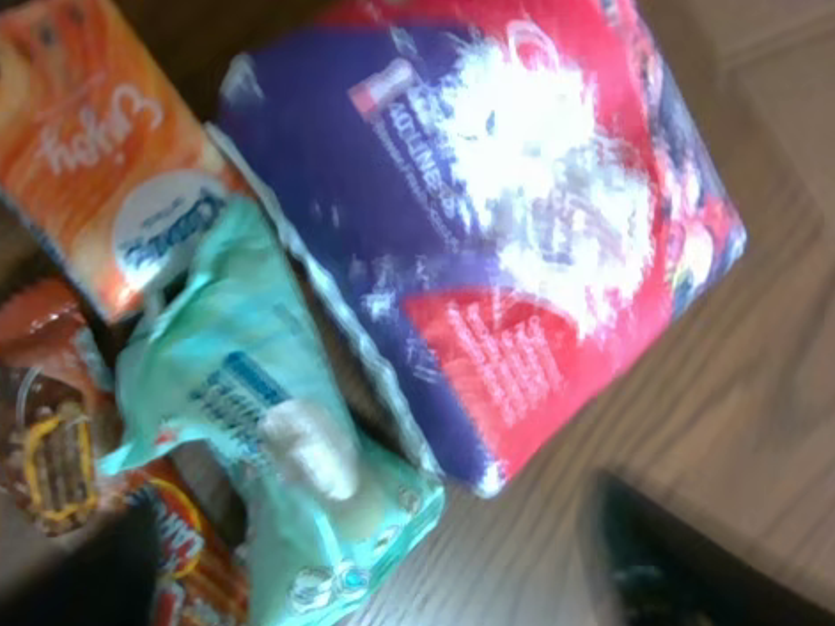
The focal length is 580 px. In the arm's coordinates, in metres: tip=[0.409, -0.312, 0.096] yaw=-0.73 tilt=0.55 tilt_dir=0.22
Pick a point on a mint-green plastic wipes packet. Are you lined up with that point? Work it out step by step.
Mint-green plastic wipes packet: at (226, 382)
Going straight down, the gripper lands at: (287, 447)
Gap right in the image ≈ -0.016 m
Gap up in the image ≈ 0.018 m
Image right, in the arm's axes = (cos(yaw), sin(yaw)) = (cos(-0.73), sin(-0.73)) = (0.745, -0.667)
Image up, in the arm's axes = (-sin(yaw), cos(yaw)) = (0.667, 0.745)
Move = gap right * image right + gap up * image up = -0.016 * (0.745, -0.667) + 0.018 * (0.667, 0.745) = (0.000, 0.024) m
Target = tip + move = (0.409, -0.312) + (0.000, 0.024) = (0.409, -0.288) m
Distance to move = sqrt(0.000^2 + 0.024^2) = 0.024 m
Lined up (within 0.02 m)? 0.024 >= 0.02, so no
